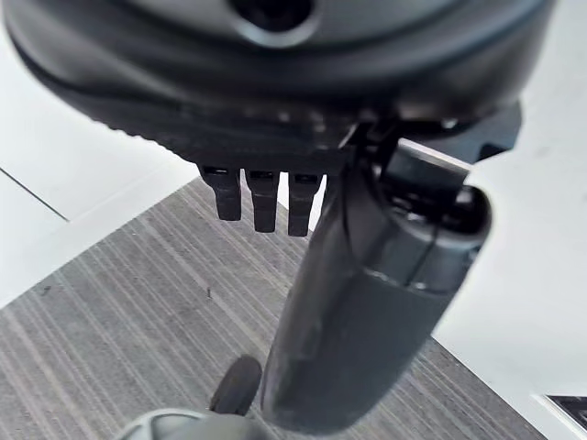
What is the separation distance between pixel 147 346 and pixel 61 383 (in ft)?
0.500

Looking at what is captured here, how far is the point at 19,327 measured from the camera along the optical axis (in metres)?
0.557

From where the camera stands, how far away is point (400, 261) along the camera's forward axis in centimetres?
5.1

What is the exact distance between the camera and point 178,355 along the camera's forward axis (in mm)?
576

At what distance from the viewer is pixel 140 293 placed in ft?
2.040

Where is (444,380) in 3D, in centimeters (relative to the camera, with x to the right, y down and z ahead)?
(29.3, 31.7, 59.1)

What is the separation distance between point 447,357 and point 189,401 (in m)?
0.544

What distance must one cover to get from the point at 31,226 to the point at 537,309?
0.868m

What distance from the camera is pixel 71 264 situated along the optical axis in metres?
0.635

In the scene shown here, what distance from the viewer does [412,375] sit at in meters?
0.592

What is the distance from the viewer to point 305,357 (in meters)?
0.067

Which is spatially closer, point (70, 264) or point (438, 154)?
point (438, 154)

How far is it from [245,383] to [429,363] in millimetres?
392

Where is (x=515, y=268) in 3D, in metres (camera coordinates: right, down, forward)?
(0.275, 0.048, 0.364)

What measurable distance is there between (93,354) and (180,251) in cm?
25.9

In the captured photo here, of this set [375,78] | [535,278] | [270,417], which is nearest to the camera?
[375,78]

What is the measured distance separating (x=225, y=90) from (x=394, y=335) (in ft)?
0.193

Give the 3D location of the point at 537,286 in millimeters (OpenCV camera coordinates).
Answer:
(301, 71, 361)

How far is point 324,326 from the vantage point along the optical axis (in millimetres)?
62

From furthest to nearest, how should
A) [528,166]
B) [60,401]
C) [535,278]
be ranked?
[60,401], [535,278], [528,166]

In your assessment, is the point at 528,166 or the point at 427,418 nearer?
the point at 528,166

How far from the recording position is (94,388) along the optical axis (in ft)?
1.720
